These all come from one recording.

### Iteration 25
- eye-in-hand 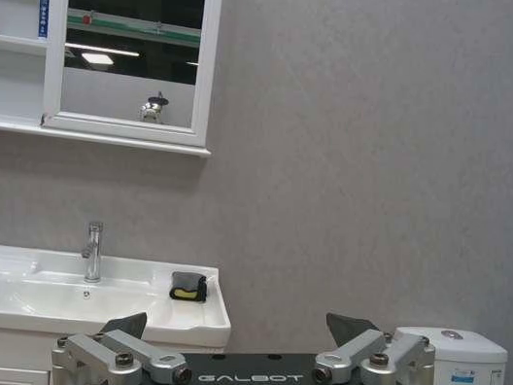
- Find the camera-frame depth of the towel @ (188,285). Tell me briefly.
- 113.8 cm, roughly.

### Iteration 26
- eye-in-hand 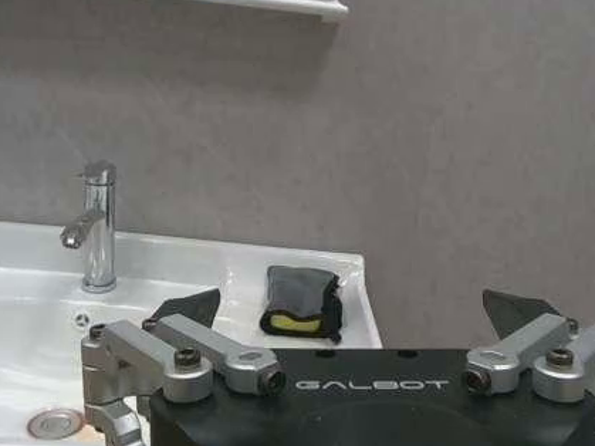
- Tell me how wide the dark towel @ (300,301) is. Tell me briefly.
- About 10.5 cm.
